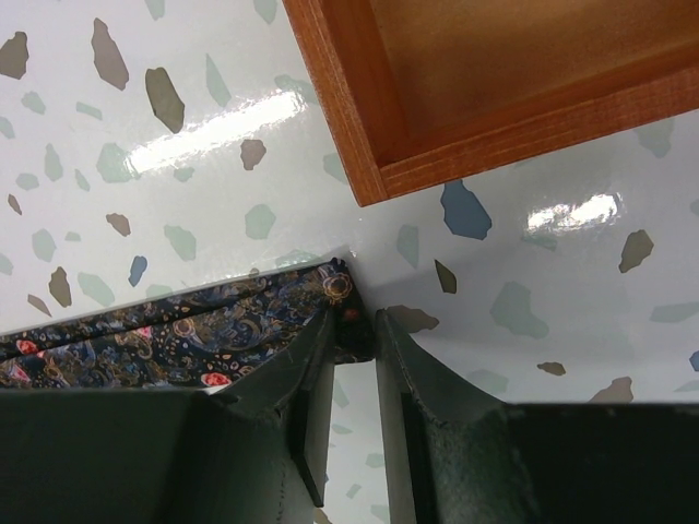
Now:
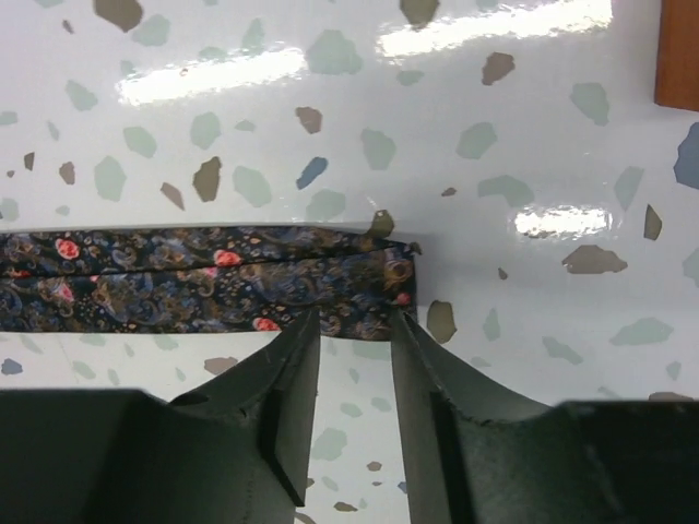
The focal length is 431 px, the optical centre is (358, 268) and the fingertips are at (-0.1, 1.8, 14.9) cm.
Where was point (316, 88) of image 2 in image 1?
[115, 196]
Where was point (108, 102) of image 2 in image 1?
out of view
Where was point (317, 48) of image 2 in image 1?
[103, 161]
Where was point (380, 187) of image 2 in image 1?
[196, 275]
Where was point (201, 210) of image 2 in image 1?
[65, 314]
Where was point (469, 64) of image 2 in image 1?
[228, 155]
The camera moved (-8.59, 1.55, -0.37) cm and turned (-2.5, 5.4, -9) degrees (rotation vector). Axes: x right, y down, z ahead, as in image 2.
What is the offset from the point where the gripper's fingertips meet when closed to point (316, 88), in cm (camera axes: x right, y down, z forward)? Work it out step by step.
In image 1: (115, 196)
Lens distortion: small
Corrected for the turn = (115, 196) rotated by (2.5, -5.4, 9) degrees = (73, 128)
Parallax in x = 73 − 316 = -243 px
Pixels from centre = 73 − 358 = -285 px
Depth = (focal length × move right − pixels from centre × move ahead) ÷ parallax = (431 × (-8.59) − (-285) × (-0.37)) ÷ (-243) = (-3702.29 − 105.45) ÷ (-243) = -3807.74 ÷ (-243) = 15.7 cm
Right of the camera = (x − centre x) × depth ÷ focal length = (316 − 358) × 15.7 ÷ 431 = -1.5 cm
Down from the camera = (y − centre y) × depth ÷ focal length = (88 − 268) × 15.7 ÷ 431 = -6.6 cm
Offset = (right, down, depth) − fingertips = (-1.5, -6.6, 15.7) − (-0.1, 1.8, 14.9) = (-1.4, -8.4, 0.8) cm
Is that point where the fingertips would close? no
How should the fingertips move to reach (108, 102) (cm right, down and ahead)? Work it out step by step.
In image 1: out of view, so can't triangulate
Estimated depth ≈ 17.6 cm
Right of the camera ≈ -10.3 cm
Down from the camera ≈ -6.9 cm
Offset = (right, down, depth) − fingertips = (-10.3, -6.9, 17.6) − (-0.1, 1.8, 14.9) = (-10.2, -8.7, 2.7) cm
Is that point where the fingertips would close? no
